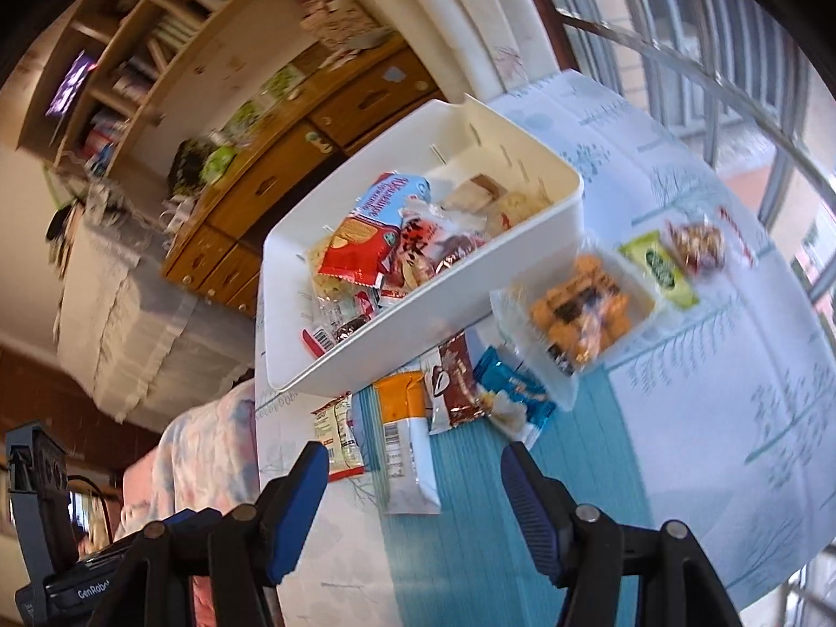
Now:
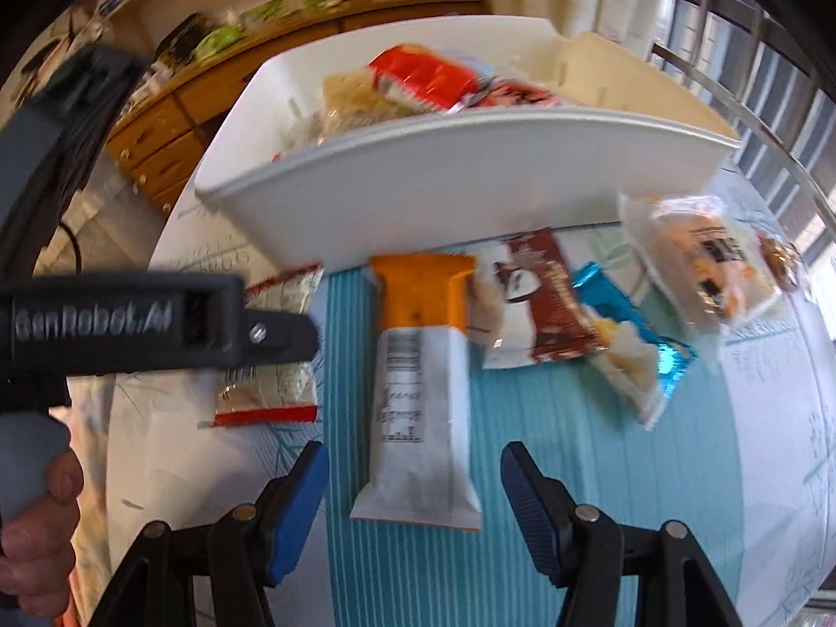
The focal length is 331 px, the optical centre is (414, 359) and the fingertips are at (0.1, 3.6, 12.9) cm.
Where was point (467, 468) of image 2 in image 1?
[434, 484]
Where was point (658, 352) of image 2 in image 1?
[524, 405]
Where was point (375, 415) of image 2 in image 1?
[386, 466]
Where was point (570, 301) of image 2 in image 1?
[464, 389]
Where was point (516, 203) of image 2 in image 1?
[430, 330]
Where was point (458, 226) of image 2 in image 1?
[406, 353]
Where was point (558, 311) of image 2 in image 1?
[459, 397]
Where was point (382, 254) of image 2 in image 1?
[376, 380]
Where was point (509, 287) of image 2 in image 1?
[436, 386]
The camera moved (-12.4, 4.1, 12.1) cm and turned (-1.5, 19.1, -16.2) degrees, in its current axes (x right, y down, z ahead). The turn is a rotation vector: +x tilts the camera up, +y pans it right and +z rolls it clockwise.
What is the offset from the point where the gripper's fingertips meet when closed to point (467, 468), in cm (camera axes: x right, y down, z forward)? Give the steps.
Match in image 1: (434, 484)
Lens distortion: small
Without the rotation = (434, 484) rotated by (1.5, -19.1, 16.2) degrees = (286, 465)
Disparity in x = 286 - 467 = -181 px
Pixels from centre = 286 - 414 = -128 px
Depth = (focal length * move right - pixels from centre * move ahead) / disparity = (331 * (-12.4) - (-128) * 12.1) / (-181) = (-4104.4 - (-1548.8)) / (-181) = -2555.6 / (-181) = 14.1 cm
Right of the camera: about 2.4 cm
Down from the camera: about 4.9 cm
Offset = (right, down, depth) - fingertips = (2.4, 4.9, 14.1) - (0.1, 3.6, 12.9) = (2.3, 1.3, 1.2) cm
Would the fingertips close on that exact spot? maybe
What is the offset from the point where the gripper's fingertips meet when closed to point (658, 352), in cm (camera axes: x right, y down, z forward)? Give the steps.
Match in image 1: (524, 405)
Lens distortion: too large to triangulate
Estimated depth: about 12.5 cm
Right of the camera: about 11.5 cm
Down from the camera: about -0.3 cm
Offset = (right, down, depth) - fingertips = (11.5, -0.3, 12.5) - (0.1, 3.6, 12.9) = (11.4, -3.9, -0.4) cm
Would the fingertips close on that exact spot? no
